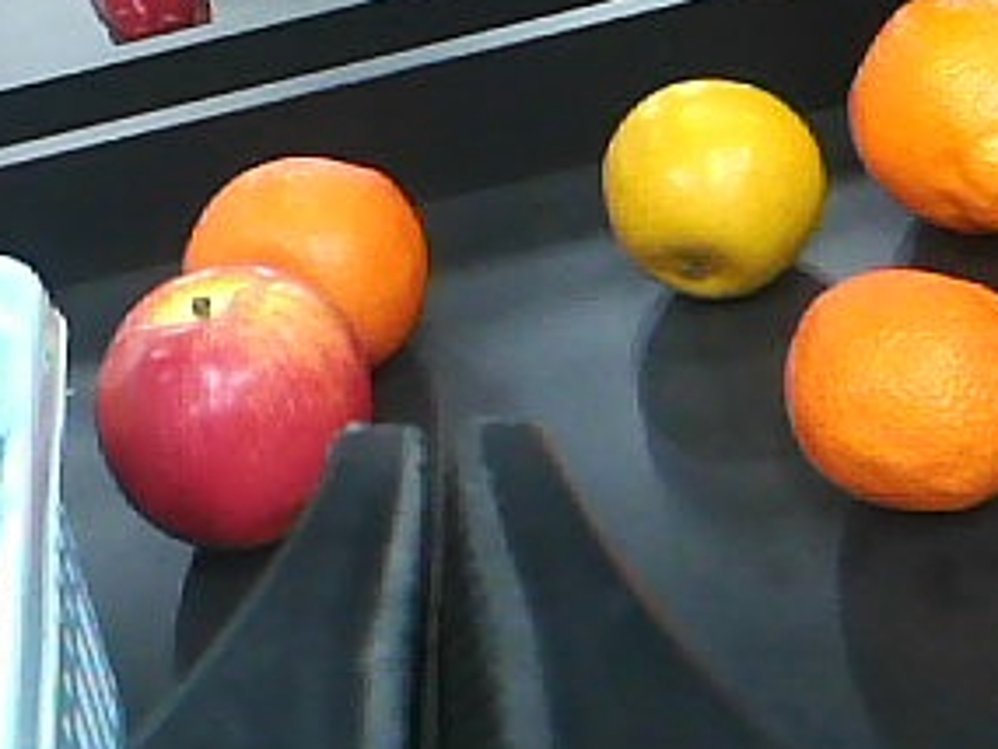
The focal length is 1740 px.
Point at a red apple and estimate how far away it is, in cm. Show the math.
Location: (232, 376)
Edges: (144, 512), (302, 285)
Span in the image = sqrt((302 - 144)**2 + (512 - 285)**2) = 277 px
True span ~ 9.2 cm
Depth = focal length * true span / span in the image = 1740 * 9.2 / 277 = 57.8 cm
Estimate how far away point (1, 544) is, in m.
0.374
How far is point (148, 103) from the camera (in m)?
0.932
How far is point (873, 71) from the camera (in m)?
0.679
